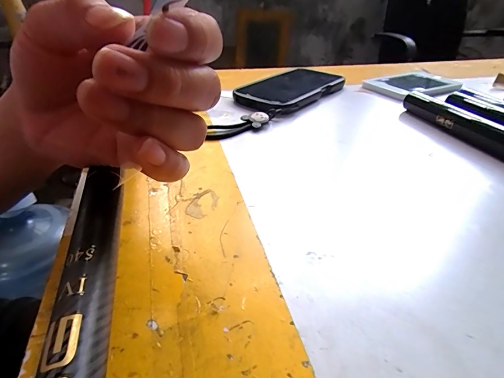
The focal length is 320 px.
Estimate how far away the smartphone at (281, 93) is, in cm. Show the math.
Opposite edges: (245, 106), (339, 75)
Actual size parallel to the image plane ≈ 12.8 cm
Size in the image = √((339 − 245)² + (106 − 75)²) = 99 px
Distance = focal length × actual size ÷ size in the image = 320 × 12.8 ÷ 99 = 41.4 cm
